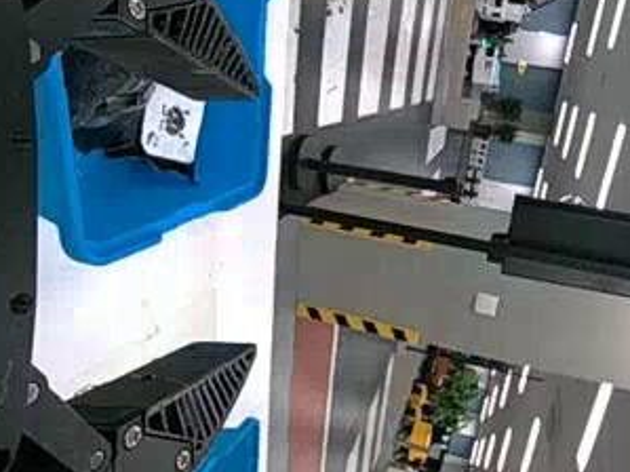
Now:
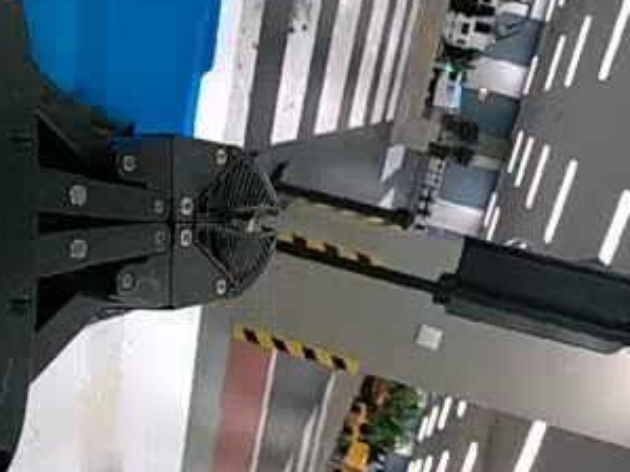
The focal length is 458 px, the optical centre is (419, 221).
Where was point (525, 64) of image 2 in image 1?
[564, 32]
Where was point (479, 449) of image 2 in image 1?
[542, 425]
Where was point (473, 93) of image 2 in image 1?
[512, 67]
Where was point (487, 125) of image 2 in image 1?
[529, 100]
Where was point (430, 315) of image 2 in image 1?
[486, 277]
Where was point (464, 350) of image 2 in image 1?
[523, 316]
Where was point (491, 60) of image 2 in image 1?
[529, 31]
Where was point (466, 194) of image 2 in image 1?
[512, 172]
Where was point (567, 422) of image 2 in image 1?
out of view
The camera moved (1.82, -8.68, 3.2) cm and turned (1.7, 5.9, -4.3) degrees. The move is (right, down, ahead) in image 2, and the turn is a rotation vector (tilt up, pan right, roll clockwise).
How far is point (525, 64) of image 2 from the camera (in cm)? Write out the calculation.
Match in image 1: (564, 32)
Lens distortion: small
Without the rotation = (564, 32) rotated by (-1.7, -5.9, 4.3) degrees = (525, 62)
Disparity in y = 62 − 64 = -2 px, too small to triangulate
Depth ≈ 1306.7 cm
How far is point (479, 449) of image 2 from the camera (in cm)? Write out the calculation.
Match in image 1: (542, 425)
Lens distortion: small
Without the rotation = (542, 425) rotated by (-1.7, -5.9, 4.3) degrees = (478, 444)
Disparity in y = 444 − 449 = -5 px, too small to triangulate
Depth ≈ 705.2 cm
